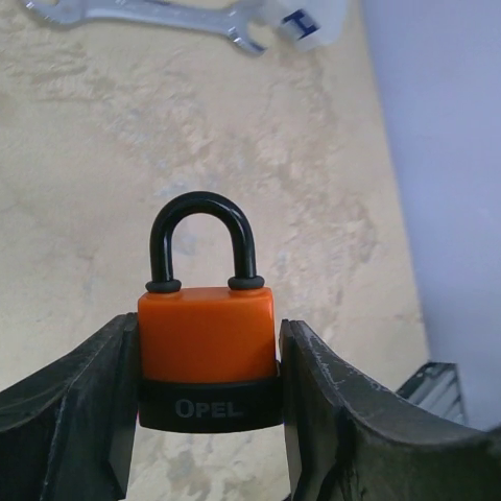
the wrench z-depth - 38.5 centimeters
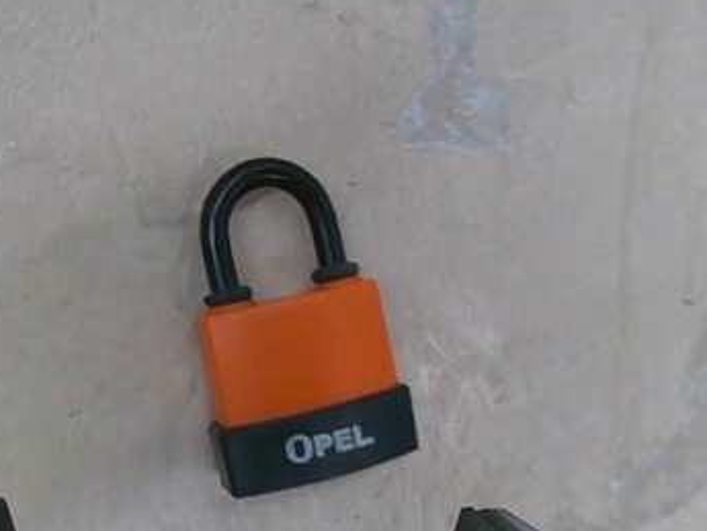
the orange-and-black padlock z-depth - 19.6 centimeters
